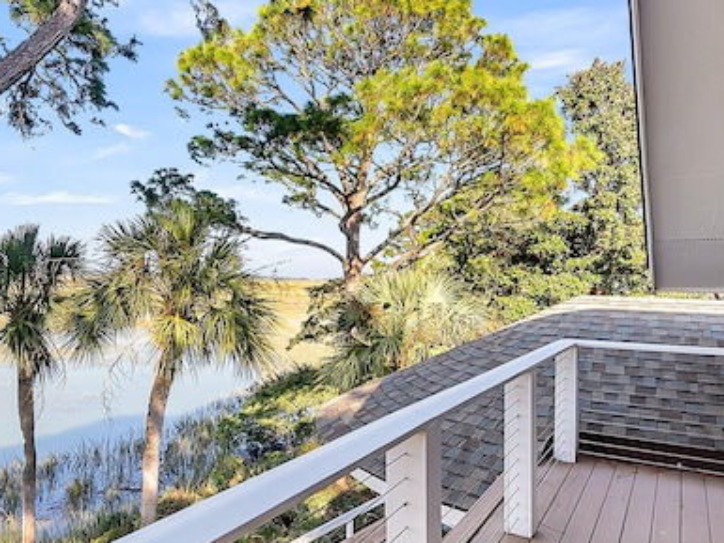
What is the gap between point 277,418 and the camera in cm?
1386

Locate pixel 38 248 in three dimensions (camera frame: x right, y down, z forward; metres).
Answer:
(-5.31, -0.37, 9.40)

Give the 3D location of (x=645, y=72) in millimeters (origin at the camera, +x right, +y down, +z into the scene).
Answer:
(1777, -1261, 3959)

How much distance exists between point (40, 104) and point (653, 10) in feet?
32.5

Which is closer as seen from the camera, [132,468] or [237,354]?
[237,354]

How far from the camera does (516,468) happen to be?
10.0ft

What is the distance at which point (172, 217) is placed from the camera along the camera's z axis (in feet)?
30.7

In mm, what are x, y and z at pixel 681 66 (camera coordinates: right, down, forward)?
(1935, -1253, 3846)

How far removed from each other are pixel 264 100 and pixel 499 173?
6.22m

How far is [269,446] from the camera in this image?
44.0 feet

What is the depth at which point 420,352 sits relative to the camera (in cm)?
1225

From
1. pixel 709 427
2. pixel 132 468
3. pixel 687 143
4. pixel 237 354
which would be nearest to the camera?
pixel 687 143

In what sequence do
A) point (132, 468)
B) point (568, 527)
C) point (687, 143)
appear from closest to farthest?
1. point (568, 527)
2. point (687, 143)
3. point (132, 468)

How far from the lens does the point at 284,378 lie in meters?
15.2

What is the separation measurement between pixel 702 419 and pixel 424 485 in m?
5.03

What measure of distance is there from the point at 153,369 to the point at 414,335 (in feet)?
17.6

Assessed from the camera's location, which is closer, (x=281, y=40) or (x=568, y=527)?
(x=568, y=527)

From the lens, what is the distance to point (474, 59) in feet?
50.9

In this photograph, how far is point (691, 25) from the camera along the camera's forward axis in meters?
3.59

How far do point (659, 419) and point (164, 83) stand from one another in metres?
13.6

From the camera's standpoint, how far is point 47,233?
9.65 meters

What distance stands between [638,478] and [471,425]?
9.30ft

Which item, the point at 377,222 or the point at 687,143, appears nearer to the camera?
the point at 687,143
